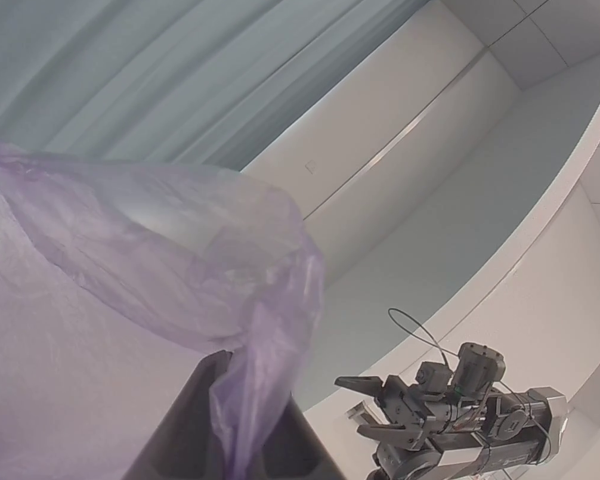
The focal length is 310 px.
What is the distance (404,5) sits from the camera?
5.367ft

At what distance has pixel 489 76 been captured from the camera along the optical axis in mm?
2251

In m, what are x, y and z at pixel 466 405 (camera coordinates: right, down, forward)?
(0.231, 0.224, 0.386)

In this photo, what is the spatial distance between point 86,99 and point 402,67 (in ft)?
7.716

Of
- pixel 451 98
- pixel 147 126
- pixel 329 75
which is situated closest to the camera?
pixel 147 126

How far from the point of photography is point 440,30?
2139 millimetres

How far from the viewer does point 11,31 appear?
0.780ft

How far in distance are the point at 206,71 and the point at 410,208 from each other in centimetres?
198.8

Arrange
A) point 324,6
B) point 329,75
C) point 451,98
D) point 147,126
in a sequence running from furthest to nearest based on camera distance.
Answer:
point 451,98 > point 329,75 > point 324,6 > point 147,126

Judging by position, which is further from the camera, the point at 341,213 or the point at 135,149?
the point at 341,213

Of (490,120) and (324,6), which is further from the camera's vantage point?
(490,120)

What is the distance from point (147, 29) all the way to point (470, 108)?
101.68 inches

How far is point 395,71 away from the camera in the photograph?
2.173 metres

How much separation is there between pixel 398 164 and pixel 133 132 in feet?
6.638

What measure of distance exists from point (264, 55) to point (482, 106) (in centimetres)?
216.5

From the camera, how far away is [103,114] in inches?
21.63

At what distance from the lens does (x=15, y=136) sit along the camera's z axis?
1.317 ft

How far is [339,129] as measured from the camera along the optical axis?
87.40 inches

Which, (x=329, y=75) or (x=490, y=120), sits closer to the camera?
(x=329, y=75)

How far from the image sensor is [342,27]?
4.119 feet

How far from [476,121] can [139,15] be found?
263.9 cm

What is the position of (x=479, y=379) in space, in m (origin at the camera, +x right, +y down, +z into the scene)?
(0.243, 0.186, 0.382)

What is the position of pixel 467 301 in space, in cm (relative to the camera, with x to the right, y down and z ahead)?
(70.3, 26.4, 125.6)
